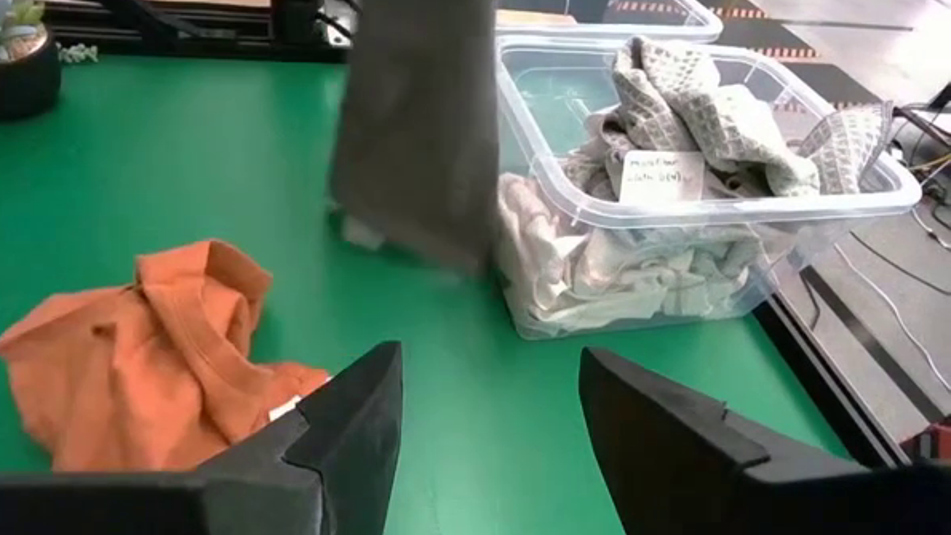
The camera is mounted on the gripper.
gripper to the rust-orange towel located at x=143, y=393: go left or go right?
A) left B) right
=> A)
fingertips to the tag located at x=660, y=179 under 4.2 inches?
A) Yes B) No
=> B)
distance from camera to the rust-orange towel?
A) 15.9 inches B) 9.1 inches
=> B)
In the wrist image, what vertical offset does the rust-orange towel have from the end effector's pointing axis?
A) 2.9 inches down B) 2.9 inches up
=> A)
